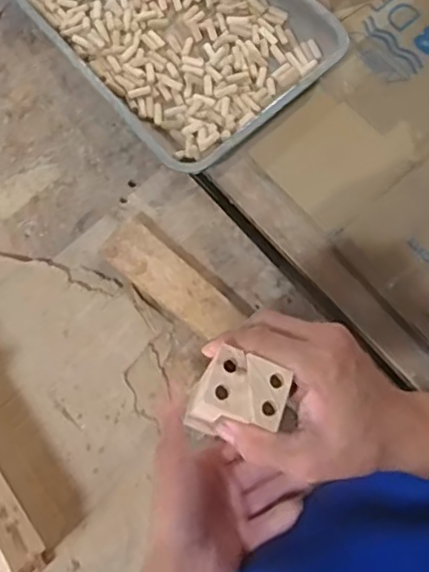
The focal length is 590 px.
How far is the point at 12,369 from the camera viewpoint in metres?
0.666

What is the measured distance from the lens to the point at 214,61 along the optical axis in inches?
28.67

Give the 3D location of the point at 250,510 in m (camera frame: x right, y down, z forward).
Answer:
(0.029, 0.185, 0.567)

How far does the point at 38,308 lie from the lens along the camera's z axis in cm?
67.3

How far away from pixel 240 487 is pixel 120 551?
0.150 meters

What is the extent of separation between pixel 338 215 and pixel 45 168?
0.361 metres

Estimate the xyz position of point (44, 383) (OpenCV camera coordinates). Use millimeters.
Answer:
(-183, 97, 662)

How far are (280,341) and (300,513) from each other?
170 mm

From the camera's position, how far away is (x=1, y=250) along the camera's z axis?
2.256ft

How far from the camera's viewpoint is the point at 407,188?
2.368ft

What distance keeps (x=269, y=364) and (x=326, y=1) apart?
0.569 m

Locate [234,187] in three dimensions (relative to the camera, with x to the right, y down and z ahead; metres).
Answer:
(0.025, -0.125, 0.728)

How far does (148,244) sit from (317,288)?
8.24 inches

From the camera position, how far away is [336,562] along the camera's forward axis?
422 mm

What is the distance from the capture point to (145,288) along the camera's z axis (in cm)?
67.4

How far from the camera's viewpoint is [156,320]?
0.680 m

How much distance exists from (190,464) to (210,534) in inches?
2.07

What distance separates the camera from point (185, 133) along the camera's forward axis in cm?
71.0
